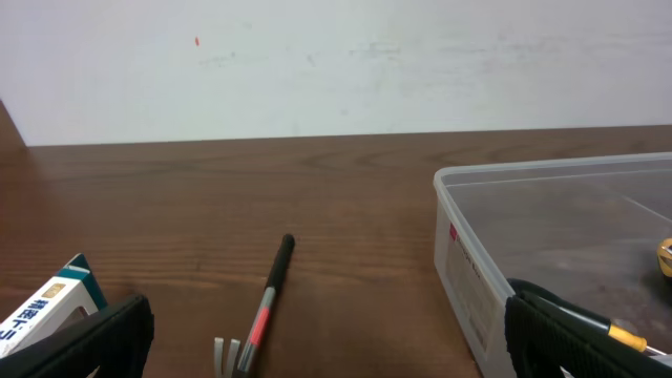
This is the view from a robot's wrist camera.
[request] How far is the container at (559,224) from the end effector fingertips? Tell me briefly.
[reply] 13.9in in a straight line.
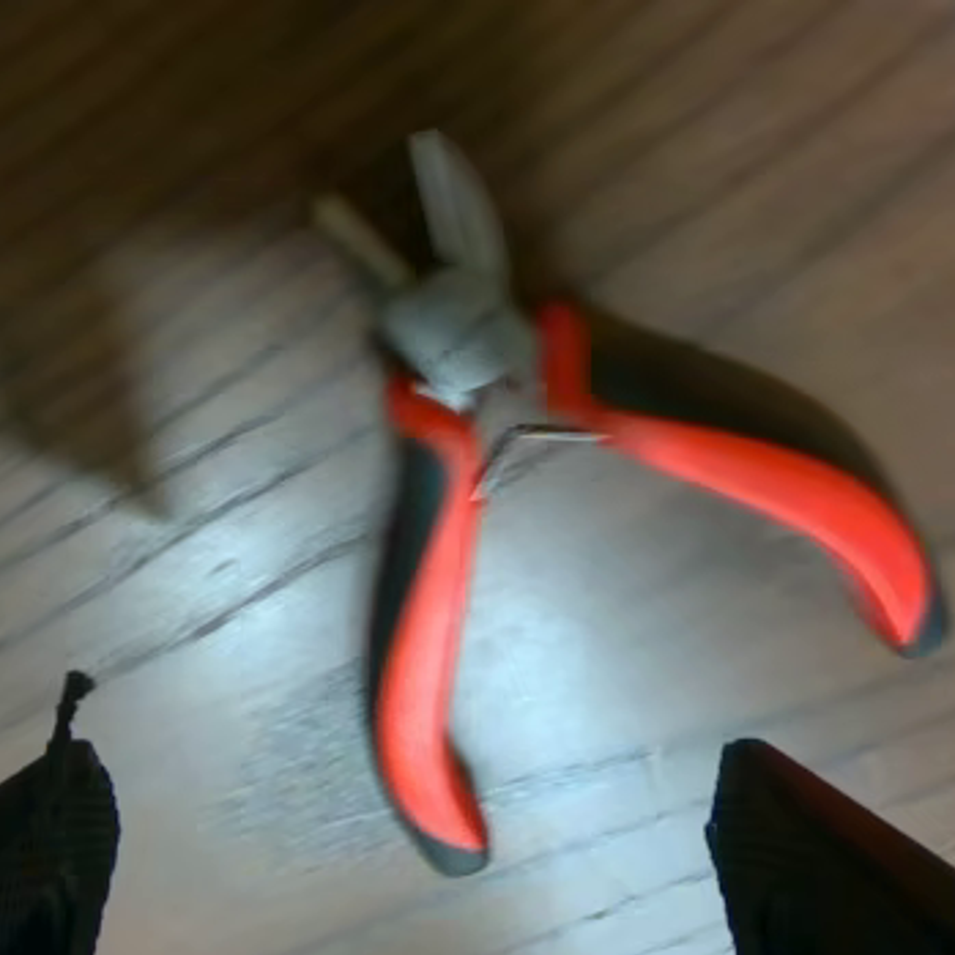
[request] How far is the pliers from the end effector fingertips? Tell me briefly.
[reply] 2.6in in a straight line.
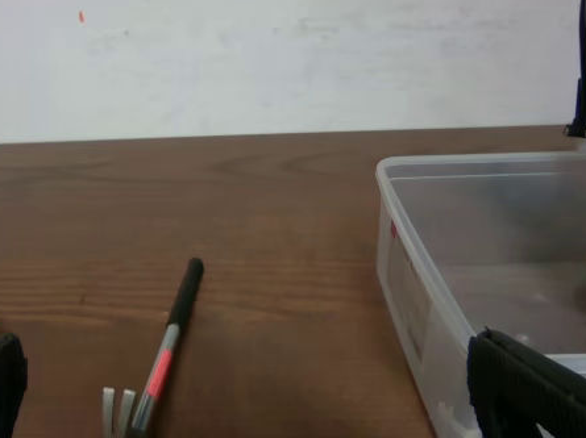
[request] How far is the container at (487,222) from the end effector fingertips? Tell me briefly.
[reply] 12.2in in a straight line.
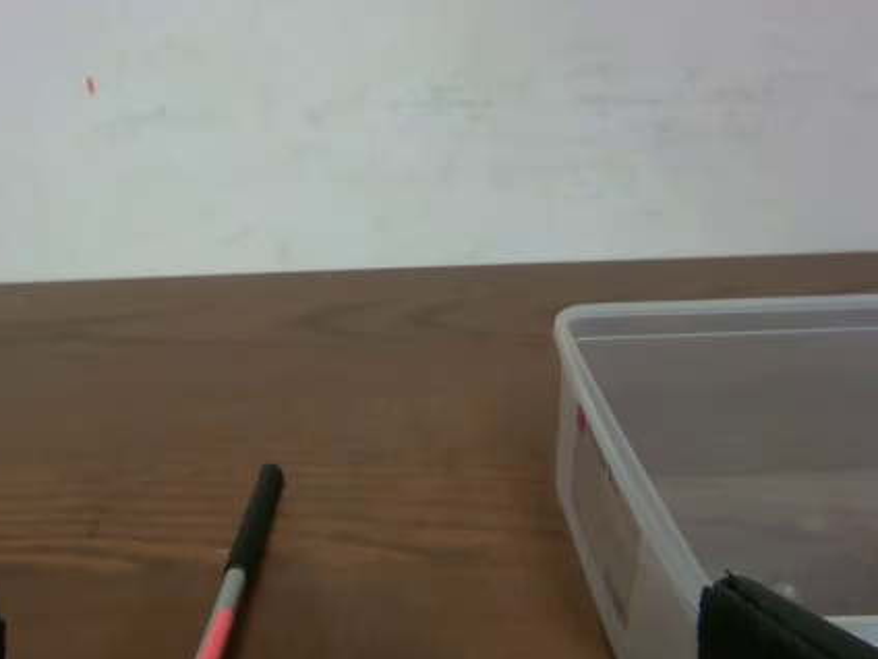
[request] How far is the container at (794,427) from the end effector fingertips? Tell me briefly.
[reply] 13.5in in a straight line.
